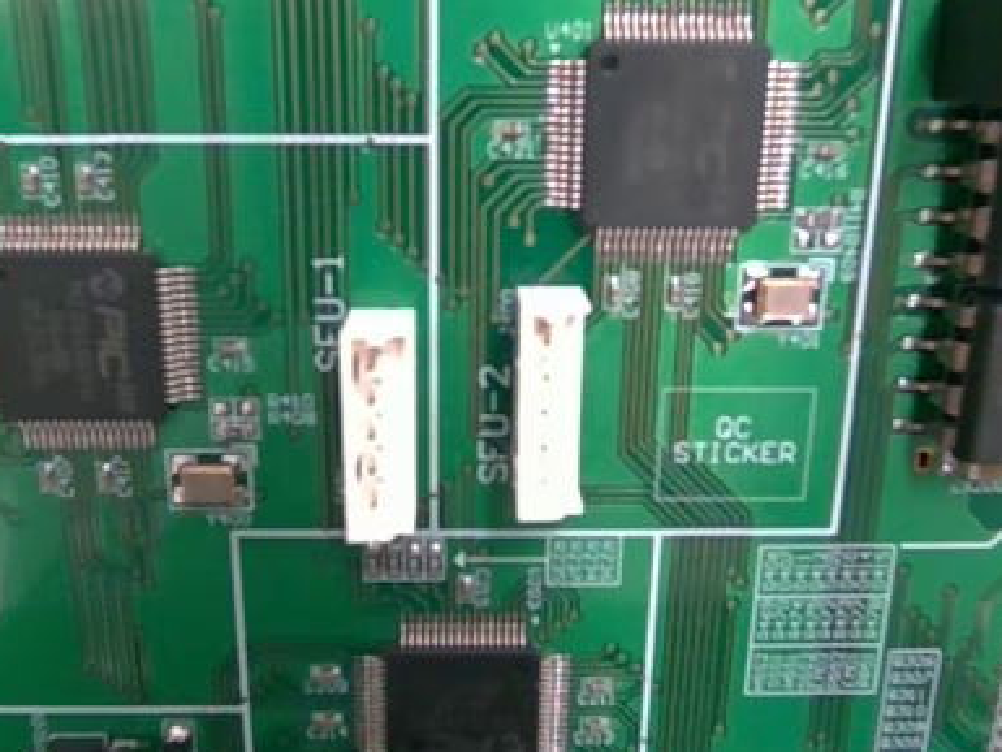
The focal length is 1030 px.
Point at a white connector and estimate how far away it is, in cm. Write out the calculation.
Position in the image: (547, 331)
Edge pixels: (553, 287), (553, 521)
Size in the image = 521 − 287 = 234 px
Physical size ≈ 1.3 cm
Distance from the camera = focal length × physical size ÷ size in the image = 1030 × 1.3 ÷ 234 = 5.7 cm
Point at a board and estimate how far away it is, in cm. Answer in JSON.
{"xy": [274, 37], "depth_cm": 5.4}
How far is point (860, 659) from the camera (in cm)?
6.6
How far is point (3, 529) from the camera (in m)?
0.063
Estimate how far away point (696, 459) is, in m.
0.062
